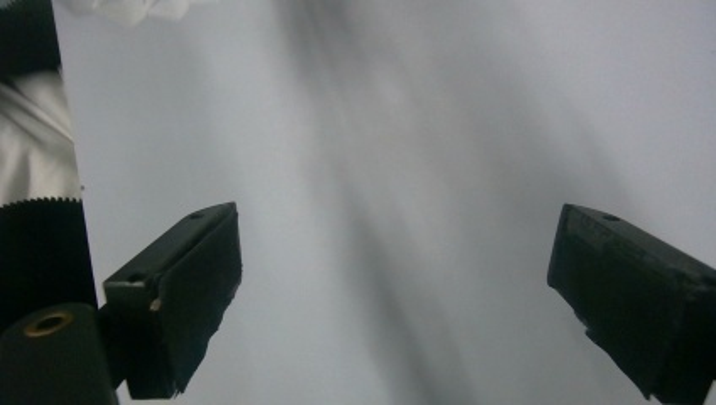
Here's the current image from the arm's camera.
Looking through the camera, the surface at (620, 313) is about 7.1 centimeters away.
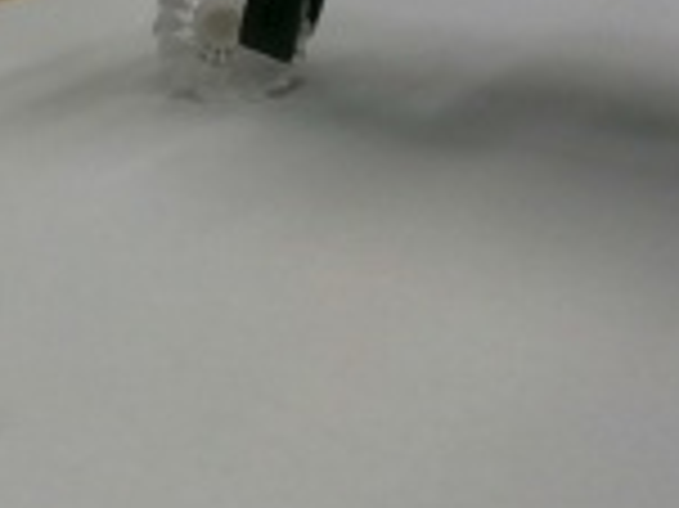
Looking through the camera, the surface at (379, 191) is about 35.2 centimeters away.
